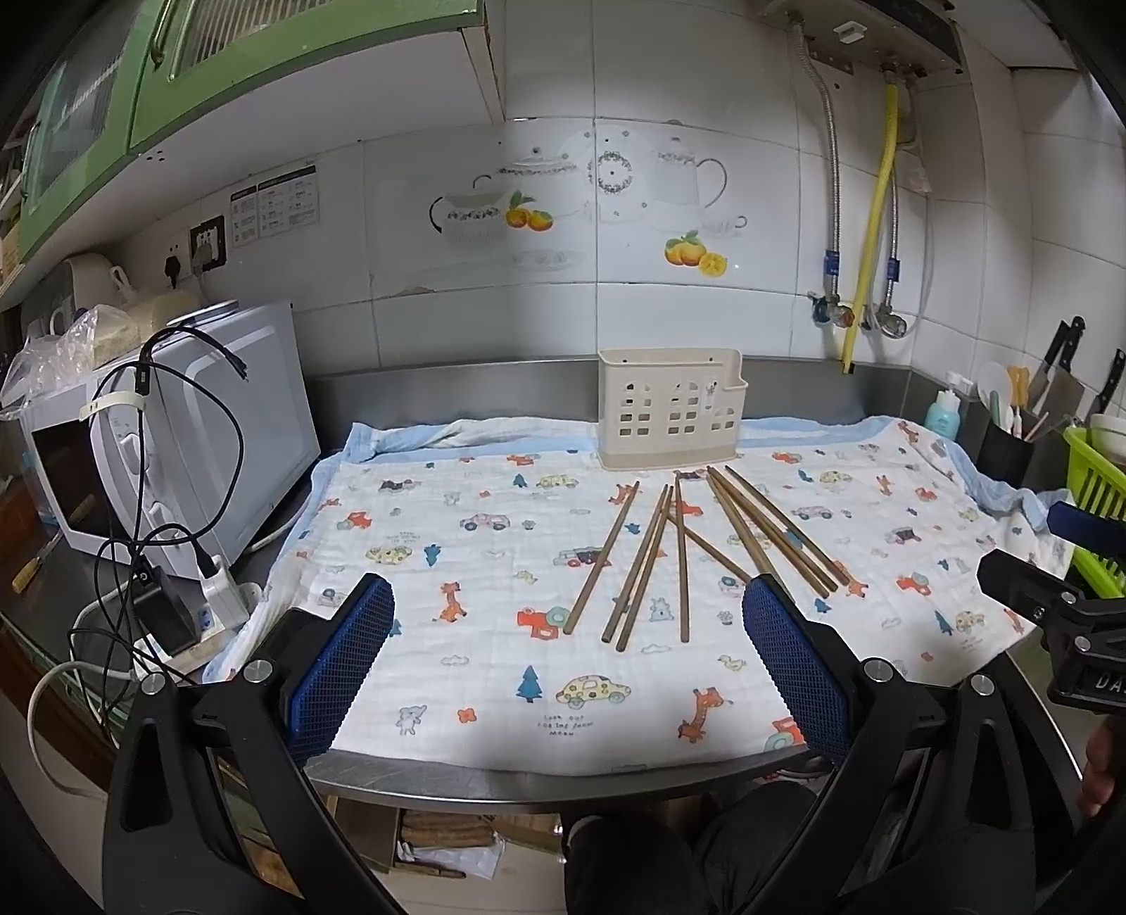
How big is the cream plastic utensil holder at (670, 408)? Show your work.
Physical size ≈ 15.6 cm
Opposite edges: (673, 348), (673, 467)
Size in pixels = 467 - 348 = 119 px
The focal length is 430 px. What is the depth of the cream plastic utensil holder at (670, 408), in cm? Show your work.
Depth = focal length * physical size / size in pixels = 430 * 15.6 / 119 = 56.4 cm
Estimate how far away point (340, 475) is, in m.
0.543
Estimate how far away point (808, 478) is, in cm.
51.8
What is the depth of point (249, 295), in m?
0.526
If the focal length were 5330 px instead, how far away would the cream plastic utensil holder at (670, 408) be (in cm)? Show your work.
Depth = focal length * physical size / size in pixels = 5330 * 15.6 / 119 = 698.7 cm
